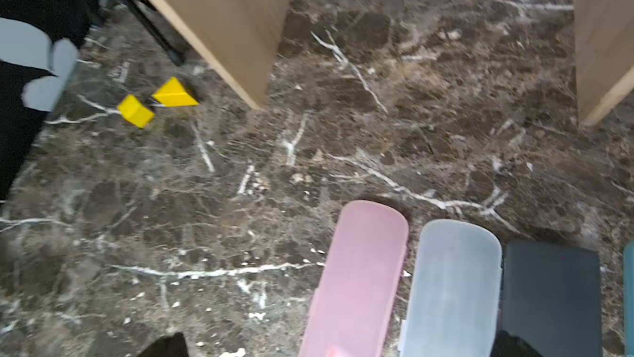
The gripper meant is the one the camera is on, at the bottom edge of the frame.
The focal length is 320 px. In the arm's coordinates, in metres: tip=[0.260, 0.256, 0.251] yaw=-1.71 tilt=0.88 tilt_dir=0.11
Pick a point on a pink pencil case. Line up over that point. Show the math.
Pink pencil case: pixel (351, 294)
Spot straight below the gripper: (404, 319)
Error right in the picture: about -0.049 m
Error up in the picture: about 0.021 m
Picture right, in the arm's axes = (cos(yaw), sin(yaw)) = (cos(-1.71), sin(-1.71)) = (-0.139, -0.990)
Picture up, in the arm's axes = (-sin(yaw), cos(yaw)) = (0.990, -0.139)
Move = error right * picture right + error up * picture up = -0.049 * (-0.139, -0.990) + 0.021 * (0.990, -0.139) = (0.028, 0.046) m
Goal = tip + move = (0.260, 0.256) + (0.028, 0.046) = (0.288, 0.302) m
Distance to move = sqrt(0.028^2 + 0.046^2) = 0.054 m
Already lined up (within 0.02 m)? 0.054 >= 0.02, so no
